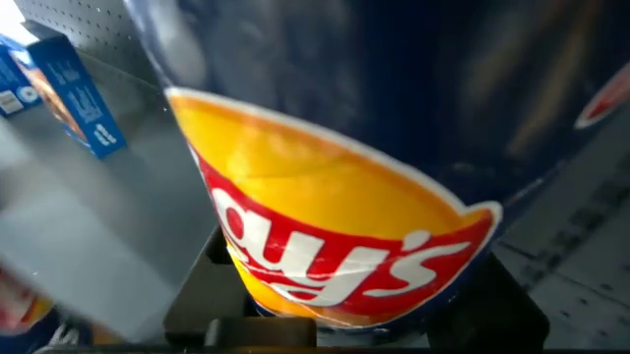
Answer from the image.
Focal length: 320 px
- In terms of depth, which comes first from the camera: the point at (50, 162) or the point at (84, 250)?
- The point at (84, 250)
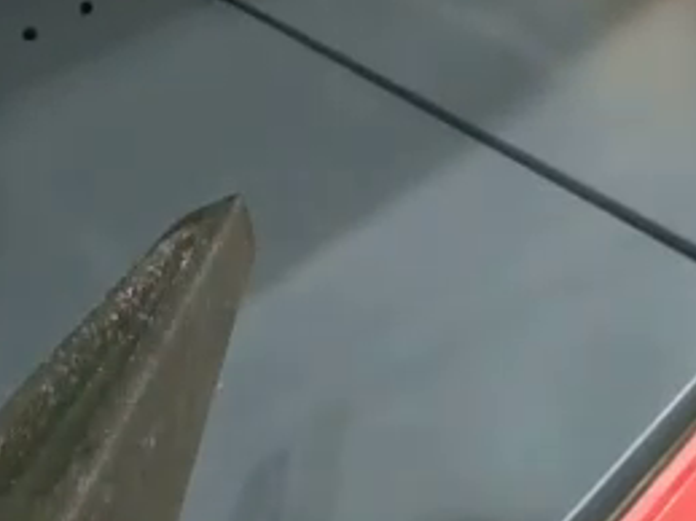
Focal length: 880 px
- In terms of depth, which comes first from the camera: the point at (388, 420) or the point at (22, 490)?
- The point at (22, 490)
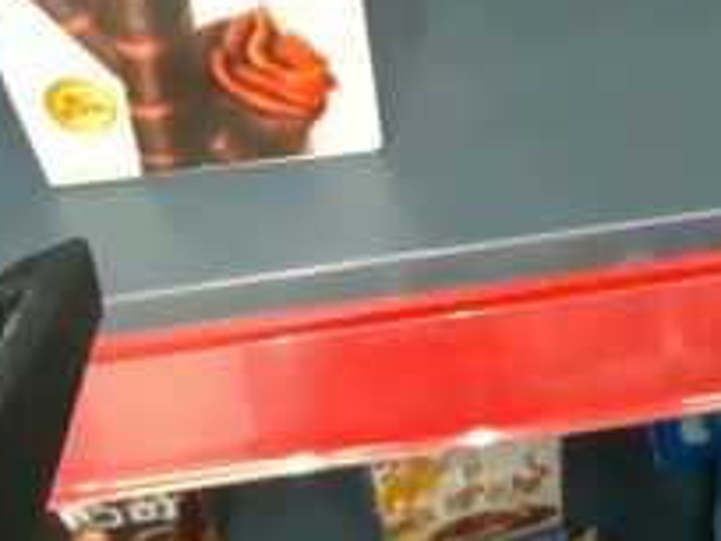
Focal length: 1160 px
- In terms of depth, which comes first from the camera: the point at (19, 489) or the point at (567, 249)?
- The point at (19, 489)
